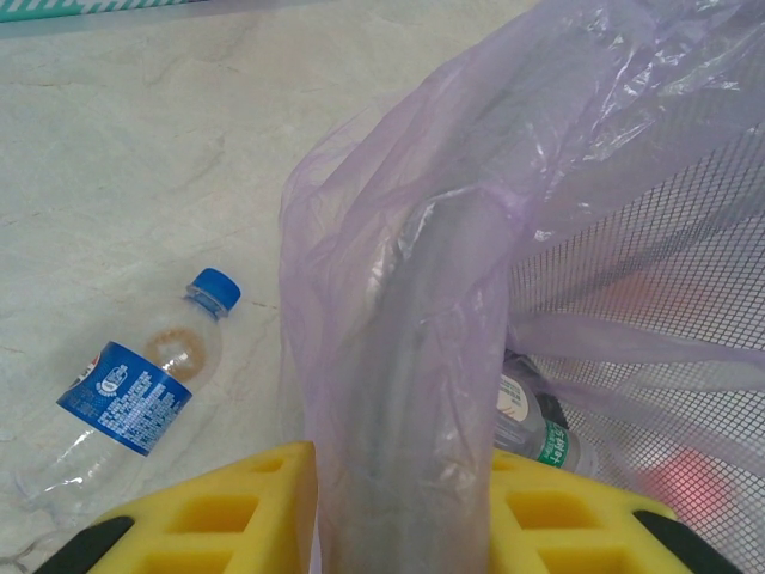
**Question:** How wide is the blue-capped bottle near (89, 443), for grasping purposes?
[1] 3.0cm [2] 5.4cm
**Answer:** [2]

